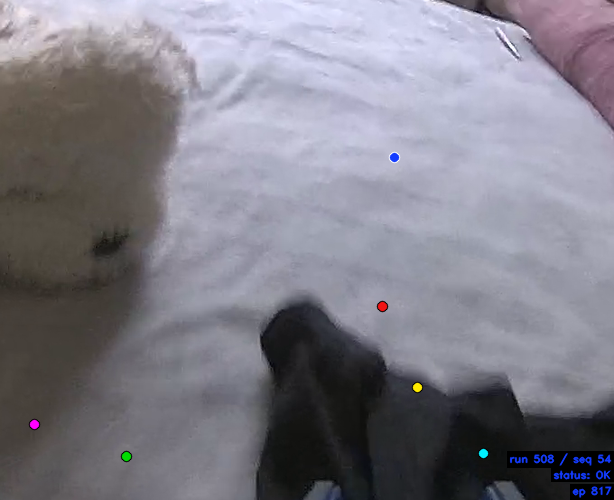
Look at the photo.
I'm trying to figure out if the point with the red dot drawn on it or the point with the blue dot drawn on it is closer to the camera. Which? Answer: The point with the red dot drawn on it.
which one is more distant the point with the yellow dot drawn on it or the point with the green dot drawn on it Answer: The point with the yellow dot drawn on it.
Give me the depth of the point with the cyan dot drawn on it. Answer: 25.4 centimetres.
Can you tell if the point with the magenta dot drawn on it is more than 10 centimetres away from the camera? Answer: Yes.
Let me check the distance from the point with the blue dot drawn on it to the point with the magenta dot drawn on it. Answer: 37.3 centimetres.
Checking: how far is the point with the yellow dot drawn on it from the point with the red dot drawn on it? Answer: 7.4 centimetres.
